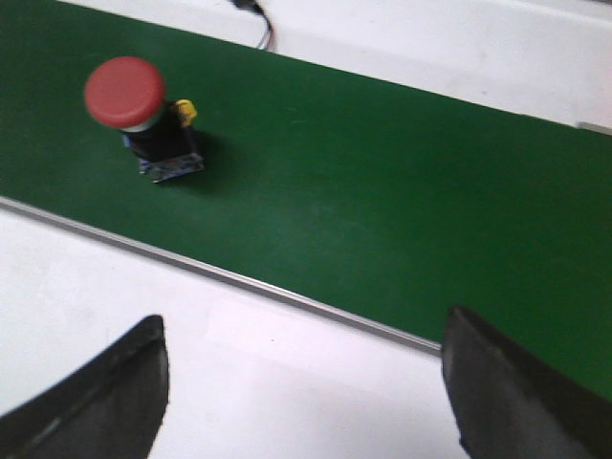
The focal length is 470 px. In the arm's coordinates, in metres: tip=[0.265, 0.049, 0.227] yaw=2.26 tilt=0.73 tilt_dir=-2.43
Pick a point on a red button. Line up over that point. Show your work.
Red button: at (124, 90)
Where the gripper would land: (322, 382)
Error right in the image ≈ -0.087 m
Error up in the image ≈ 0.127 m
Image right, in the arm's axes = (cos(yaw), sin(yaw)) = (cos(2.26), sin(2.26)) = (-0.636, 0.772)
Image up, in the arm's axes = (-sin(yaw), cos(yaw)) = (-0.772, -0.636)
Move = error right × image right + error up × image up = -0.087 × (-0.636, 0.772) + 0.127 × (-0.772, -0.636) = (-0.043, -0.148) m
Goal = tip + move = (0.265, 0.049) + (-0.043, -0.148) = (0.222, -0.099) m
Distance to move = √((-0.043)² + (-0.148)²) = 0.154 m
Lined up to begin with (within 0.02 m)? 0.154 ≥ 0.02, so no
